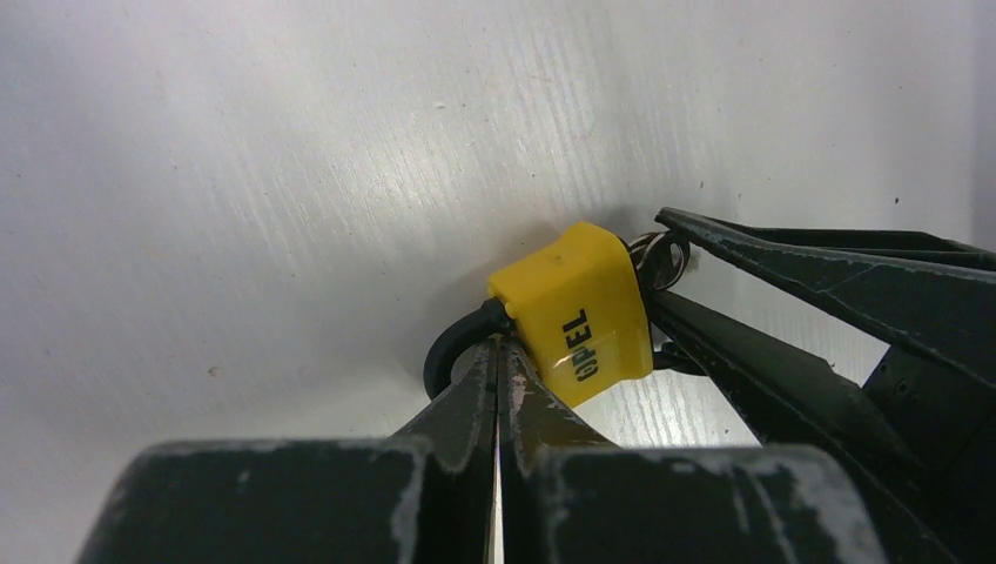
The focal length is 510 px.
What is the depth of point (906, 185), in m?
0.240
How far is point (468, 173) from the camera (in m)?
0.142
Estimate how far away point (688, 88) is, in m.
0.171
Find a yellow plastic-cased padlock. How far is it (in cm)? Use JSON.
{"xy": [565, 290], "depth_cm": 13.1}
